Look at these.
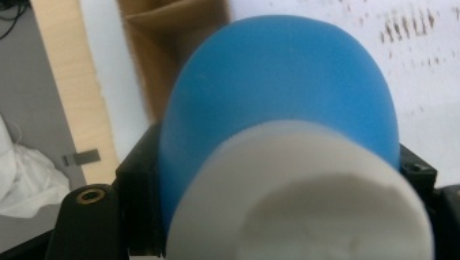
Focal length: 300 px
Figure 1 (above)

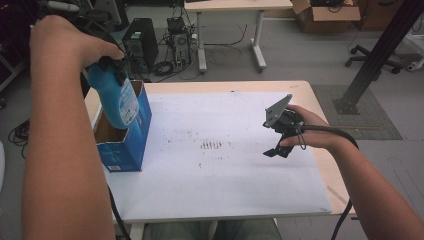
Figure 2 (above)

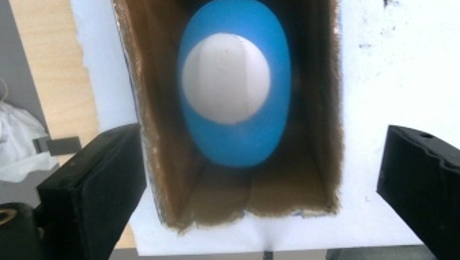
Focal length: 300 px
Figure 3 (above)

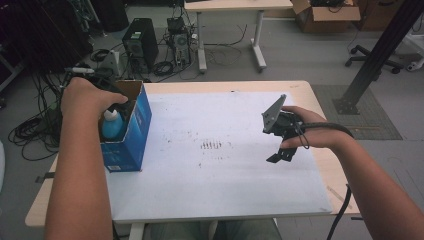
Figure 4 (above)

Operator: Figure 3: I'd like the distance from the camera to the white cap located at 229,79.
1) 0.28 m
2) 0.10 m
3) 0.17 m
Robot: 2
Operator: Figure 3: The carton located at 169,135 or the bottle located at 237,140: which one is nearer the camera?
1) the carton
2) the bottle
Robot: 2
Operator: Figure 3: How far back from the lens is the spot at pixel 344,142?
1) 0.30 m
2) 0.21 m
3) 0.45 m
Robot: 1
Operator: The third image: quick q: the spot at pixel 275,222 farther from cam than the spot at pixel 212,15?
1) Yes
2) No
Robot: 1
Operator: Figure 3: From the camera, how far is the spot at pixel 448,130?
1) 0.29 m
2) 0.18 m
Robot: 1
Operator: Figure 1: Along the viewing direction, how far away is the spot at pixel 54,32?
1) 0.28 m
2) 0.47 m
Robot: 2
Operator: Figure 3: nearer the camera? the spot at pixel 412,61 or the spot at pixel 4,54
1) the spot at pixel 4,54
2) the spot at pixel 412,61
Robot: 2
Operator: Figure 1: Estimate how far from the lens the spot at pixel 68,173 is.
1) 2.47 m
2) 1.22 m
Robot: 2
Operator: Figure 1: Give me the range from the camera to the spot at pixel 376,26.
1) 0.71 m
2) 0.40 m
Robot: 2
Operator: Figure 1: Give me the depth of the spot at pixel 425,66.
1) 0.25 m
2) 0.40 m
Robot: 2
